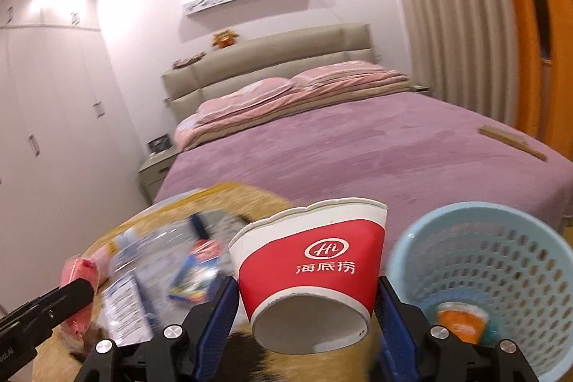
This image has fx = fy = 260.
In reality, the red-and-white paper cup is 6.5 centimeters wide.
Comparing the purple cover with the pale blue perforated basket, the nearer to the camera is the pale blue perforated basket.
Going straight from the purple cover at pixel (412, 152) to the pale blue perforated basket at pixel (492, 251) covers 58.5 centimeters.
